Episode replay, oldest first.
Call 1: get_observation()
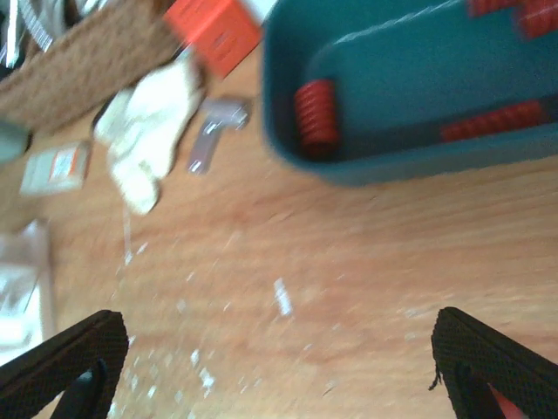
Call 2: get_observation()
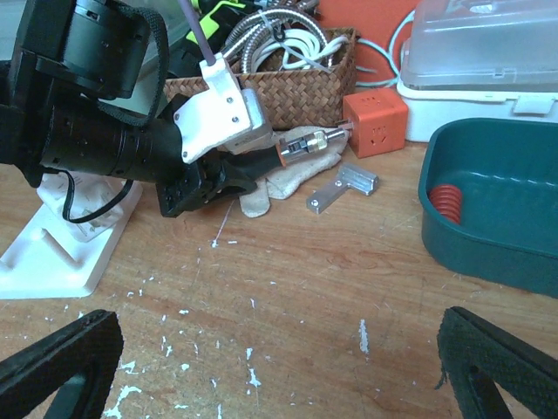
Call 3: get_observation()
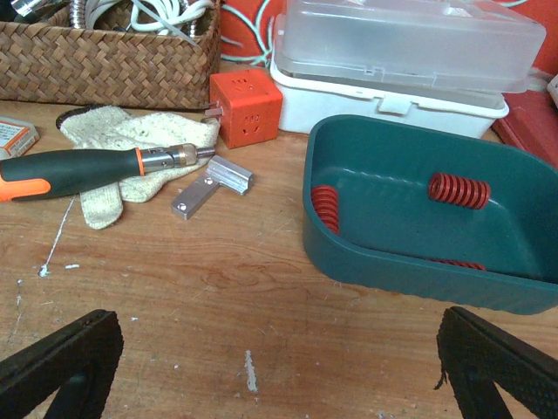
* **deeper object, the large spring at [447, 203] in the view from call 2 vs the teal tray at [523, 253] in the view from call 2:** the large spring
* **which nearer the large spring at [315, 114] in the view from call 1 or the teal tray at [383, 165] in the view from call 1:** the teal tray
